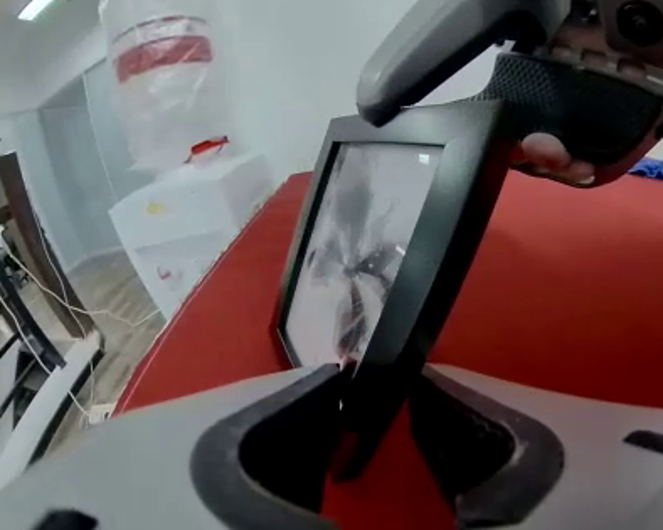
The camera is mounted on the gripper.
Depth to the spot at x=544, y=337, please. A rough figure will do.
5 inches.
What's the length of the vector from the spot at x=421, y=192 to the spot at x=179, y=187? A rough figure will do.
19 inches.
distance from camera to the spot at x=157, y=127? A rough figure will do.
16 inches.
